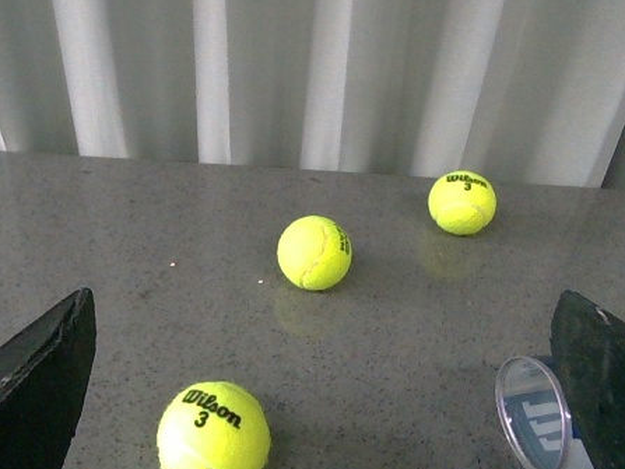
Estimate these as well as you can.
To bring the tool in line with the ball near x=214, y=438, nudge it left.
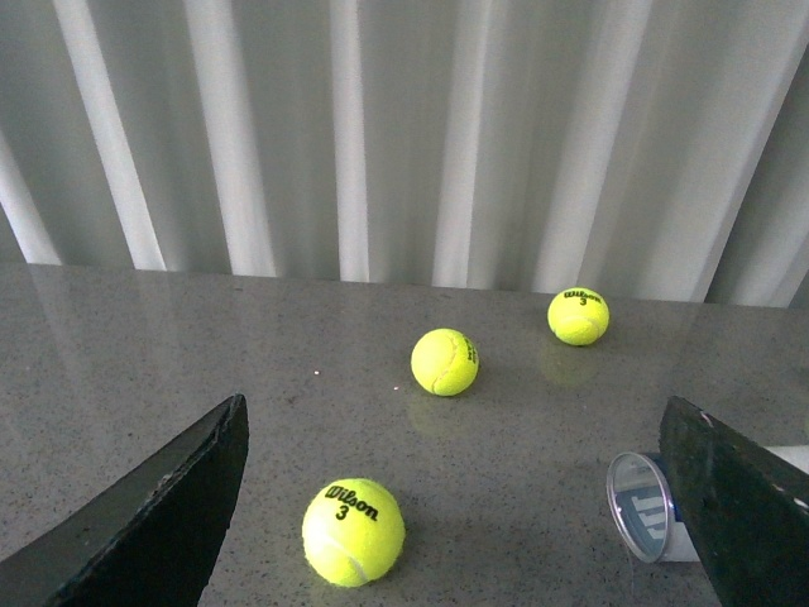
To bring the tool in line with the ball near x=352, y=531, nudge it left.
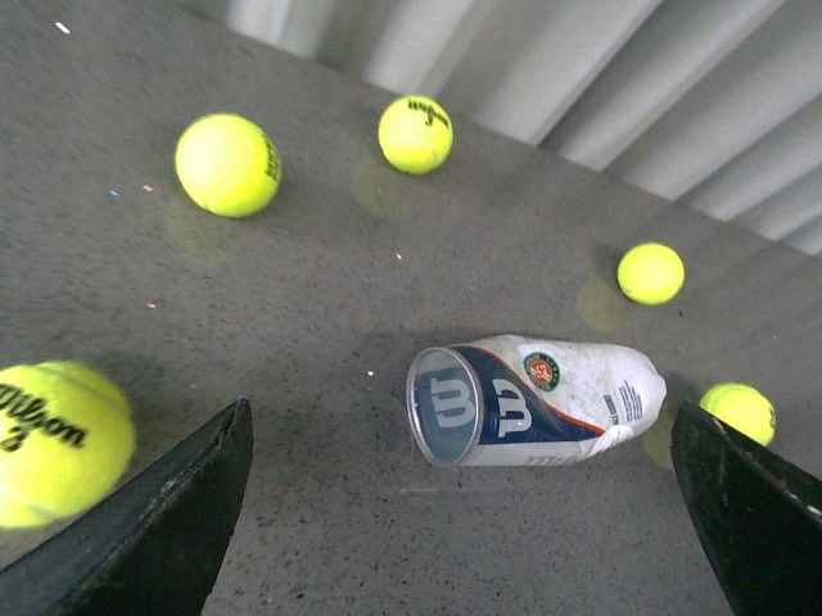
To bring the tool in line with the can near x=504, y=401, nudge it right.
